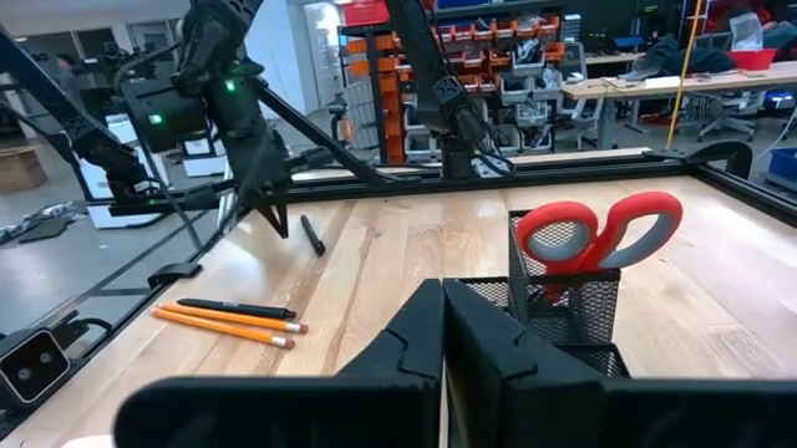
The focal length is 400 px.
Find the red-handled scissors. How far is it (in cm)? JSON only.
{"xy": [585, 253], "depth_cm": 21.3}
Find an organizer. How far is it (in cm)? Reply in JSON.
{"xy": [574, 321], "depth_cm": 25.2}
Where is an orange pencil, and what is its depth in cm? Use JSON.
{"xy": [262, 336], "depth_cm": 36.1}
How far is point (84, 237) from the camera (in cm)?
304.3
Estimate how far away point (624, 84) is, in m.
2.21
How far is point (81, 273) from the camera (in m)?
2.46
